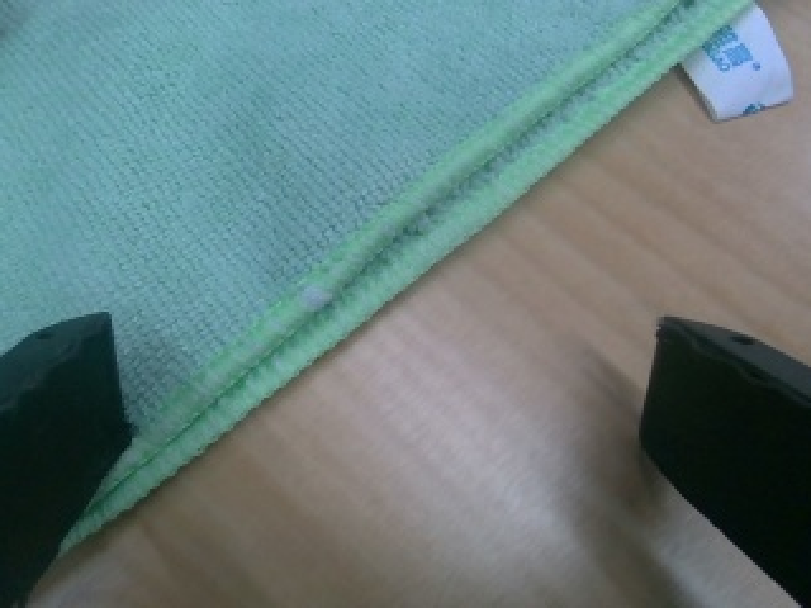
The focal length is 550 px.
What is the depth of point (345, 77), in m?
0.114
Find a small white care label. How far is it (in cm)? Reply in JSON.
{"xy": [736, 69], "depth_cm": 12.9}
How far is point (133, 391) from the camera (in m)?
0.091
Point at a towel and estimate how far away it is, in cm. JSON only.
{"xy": [204, 168], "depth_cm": 10.5}
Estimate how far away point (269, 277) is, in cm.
9.6
